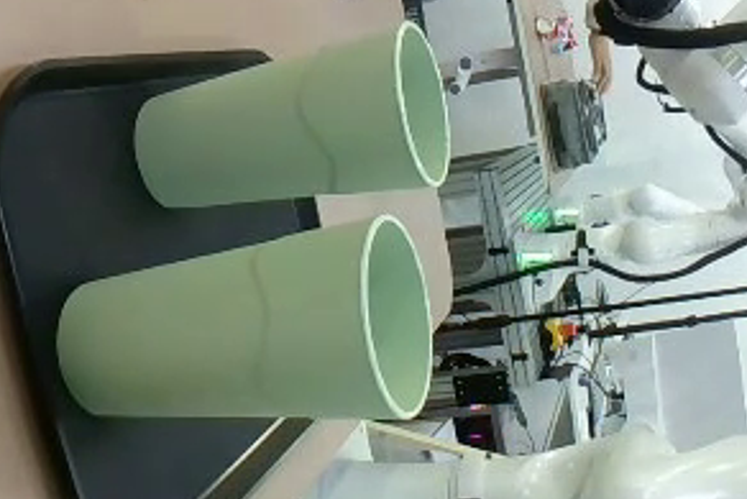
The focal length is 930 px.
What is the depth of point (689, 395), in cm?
261.3
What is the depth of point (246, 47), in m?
0.641
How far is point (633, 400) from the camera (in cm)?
276.1
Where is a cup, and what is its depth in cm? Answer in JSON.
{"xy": [346, 118], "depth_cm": 42.2}
